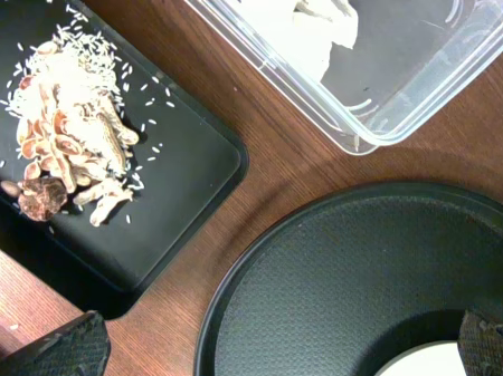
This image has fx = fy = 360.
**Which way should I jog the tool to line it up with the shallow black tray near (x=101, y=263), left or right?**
left

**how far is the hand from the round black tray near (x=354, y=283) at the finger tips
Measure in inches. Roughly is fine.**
10 inches

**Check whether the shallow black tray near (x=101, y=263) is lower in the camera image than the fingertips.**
no

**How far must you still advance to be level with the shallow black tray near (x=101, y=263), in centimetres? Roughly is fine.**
19 centimetres

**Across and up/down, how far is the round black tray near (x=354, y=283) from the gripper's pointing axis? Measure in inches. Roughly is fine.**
right: 2 inches, then down: 6 inches

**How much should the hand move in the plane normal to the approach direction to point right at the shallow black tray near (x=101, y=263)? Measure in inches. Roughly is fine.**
left: 7 inches, then down: 5 inches

